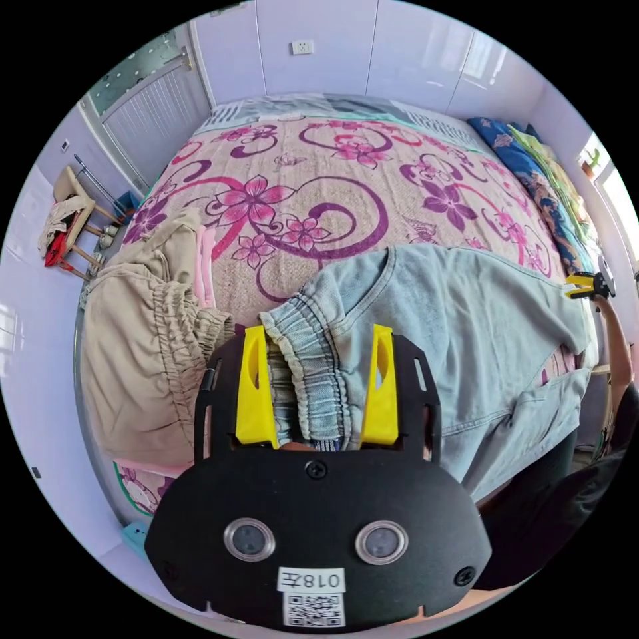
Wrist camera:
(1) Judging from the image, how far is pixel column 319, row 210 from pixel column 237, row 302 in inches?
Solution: 7.7 in
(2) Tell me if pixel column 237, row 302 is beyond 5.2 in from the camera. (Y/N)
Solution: Y
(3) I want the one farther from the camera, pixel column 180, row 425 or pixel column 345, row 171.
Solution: pixel column 345, row 171
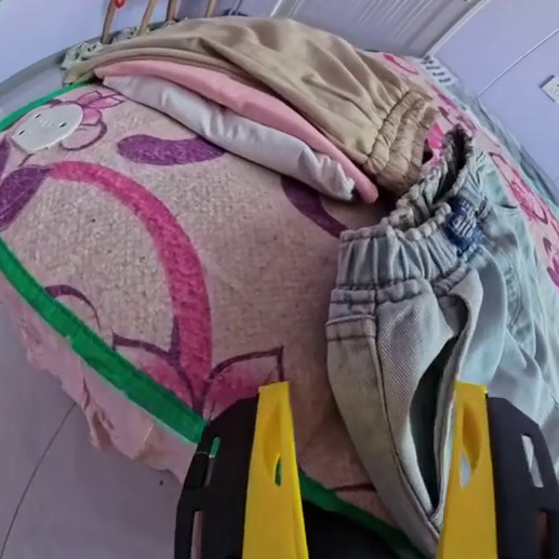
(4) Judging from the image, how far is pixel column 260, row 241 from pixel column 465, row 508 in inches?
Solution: 7.4 in
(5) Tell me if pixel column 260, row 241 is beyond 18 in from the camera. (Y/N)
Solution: N
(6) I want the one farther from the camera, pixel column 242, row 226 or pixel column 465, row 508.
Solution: pixel column 242, row 226
